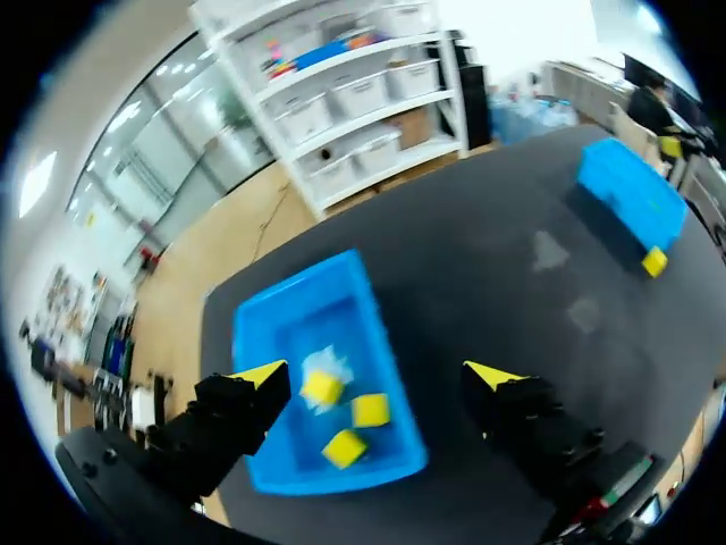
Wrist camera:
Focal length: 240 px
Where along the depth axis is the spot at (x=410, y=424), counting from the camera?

15.6 centimeters

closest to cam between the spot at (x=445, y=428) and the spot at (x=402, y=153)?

the spot at (x=445, y=428)

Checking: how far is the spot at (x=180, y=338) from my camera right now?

150.6 centimeters

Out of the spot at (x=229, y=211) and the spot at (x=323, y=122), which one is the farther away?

the spot at (x=229, y=211)

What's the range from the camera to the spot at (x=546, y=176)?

32.9 centimeters

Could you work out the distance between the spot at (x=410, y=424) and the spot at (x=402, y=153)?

168.3 centimeters

